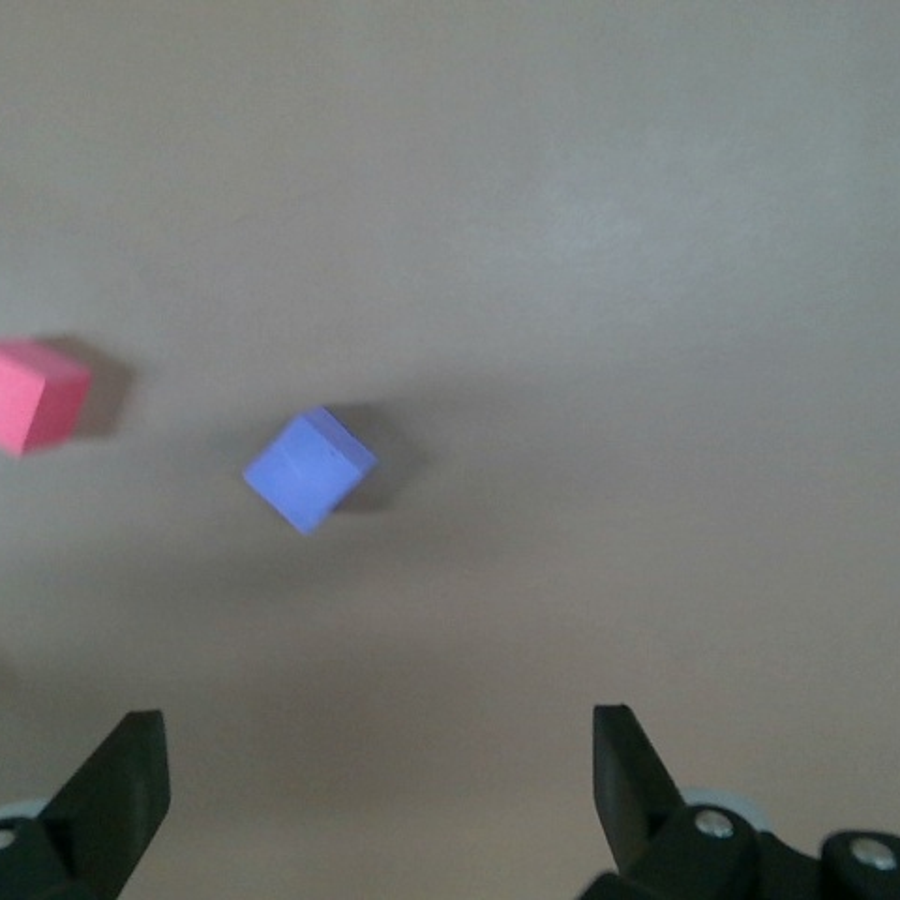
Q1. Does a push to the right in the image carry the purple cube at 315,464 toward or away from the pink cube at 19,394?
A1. away from

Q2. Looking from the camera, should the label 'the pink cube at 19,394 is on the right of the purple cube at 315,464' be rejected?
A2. yes

